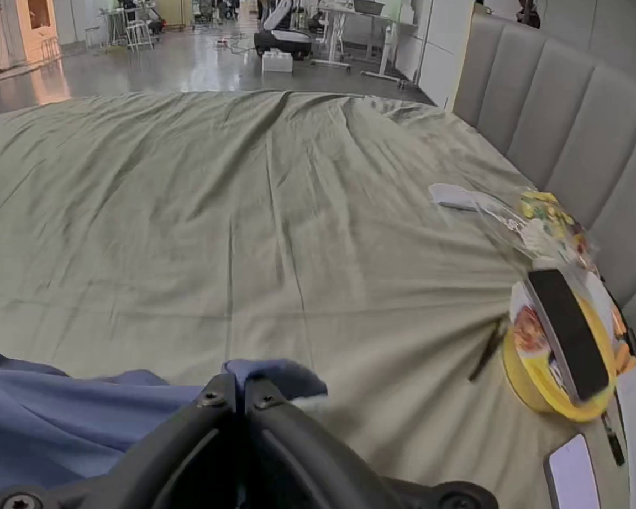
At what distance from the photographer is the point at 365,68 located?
3522 millimetres

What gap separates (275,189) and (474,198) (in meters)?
0.360

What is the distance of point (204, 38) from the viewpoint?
4.294 meters

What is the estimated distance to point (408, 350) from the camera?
12.19 inches

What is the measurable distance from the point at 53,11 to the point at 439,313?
25.939ft

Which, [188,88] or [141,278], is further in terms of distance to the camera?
[188,88]

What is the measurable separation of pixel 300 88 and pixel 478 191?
244.7cm

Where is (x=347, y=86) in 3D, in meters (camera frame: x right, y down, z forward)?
(0.360, -1.621, 2.810)

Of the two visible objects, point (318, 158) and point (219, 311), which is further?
point (318, 158)

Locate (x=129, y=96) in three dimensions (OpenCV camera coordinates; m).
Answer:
(-0.536, -0.477, 0.730)

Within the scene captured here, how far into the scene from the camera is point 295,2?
9.850ft

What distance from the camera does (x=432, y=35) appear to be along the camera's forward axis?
2.515 m

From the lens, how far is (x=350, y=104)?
0.819 metres

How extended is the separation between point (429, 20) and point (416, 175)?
10.176 feet

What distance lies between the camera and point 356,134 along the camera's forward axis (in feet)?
2.175

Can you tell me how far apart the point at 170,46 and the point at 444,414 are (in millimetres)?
5652

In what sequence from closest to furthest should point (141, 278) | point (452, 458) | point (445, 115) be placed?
1. point (452, 458)
2. point (141, 278)
3. point (445, 115)

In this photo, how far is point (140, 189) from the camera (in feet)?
1.369

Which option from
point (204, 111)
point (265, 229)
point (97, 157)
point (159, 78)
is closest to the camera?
point (265, 229)

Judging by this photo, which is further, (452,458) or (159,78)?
(159,78)

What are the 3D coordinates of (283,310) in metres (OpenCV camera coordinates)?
(-0.034, 0.058, 0.320)

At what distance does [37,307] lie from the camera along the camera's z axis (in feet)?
0.806

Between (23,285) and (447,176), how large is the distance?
0.714 meters
